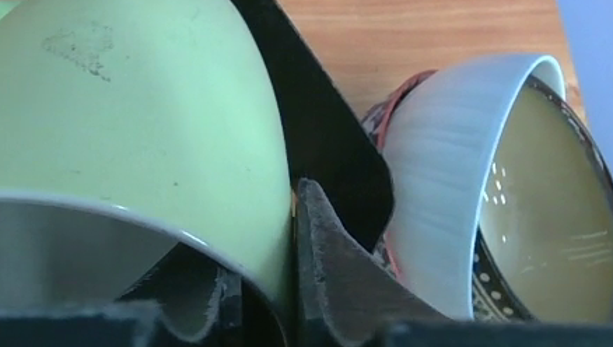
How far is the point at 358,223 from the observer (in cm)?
22.3

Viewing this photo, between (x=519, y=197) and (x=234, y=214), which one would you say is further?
(x=519, y=197)

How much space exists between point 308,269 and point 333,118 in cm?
12.3

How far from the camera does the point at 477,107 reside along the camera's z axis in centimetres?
21.4

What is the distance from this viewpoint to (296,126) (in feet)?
0.723

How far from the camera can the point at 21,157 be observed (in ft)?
0.278

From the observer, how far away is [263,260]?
9.5 centimetres

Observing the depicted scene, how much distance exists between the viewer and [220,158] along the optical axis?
0.103 metres

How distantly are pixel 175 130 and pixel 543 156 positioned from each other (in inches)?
8.76

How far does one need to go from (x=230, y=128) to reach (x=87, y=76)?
2.7 centimetres

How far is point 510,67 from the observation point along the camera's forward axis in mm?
223

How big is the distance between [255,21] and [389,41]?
0.544 ft

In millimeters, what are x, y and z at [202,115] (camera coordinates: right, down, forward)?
(-19, -10, 106)

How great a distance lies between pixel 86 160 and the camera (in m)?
0.087

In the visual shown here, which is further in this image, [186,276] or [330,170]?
[330,170]

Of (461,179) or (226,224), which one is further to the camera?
(461,179)

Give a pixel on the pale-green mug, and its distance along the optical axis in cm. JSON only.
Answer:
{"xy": [95, 104], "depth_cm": 9.6}

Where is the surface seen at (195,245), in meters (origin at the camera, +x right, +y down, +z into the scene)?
(-0.016, 0.010, 0.088)
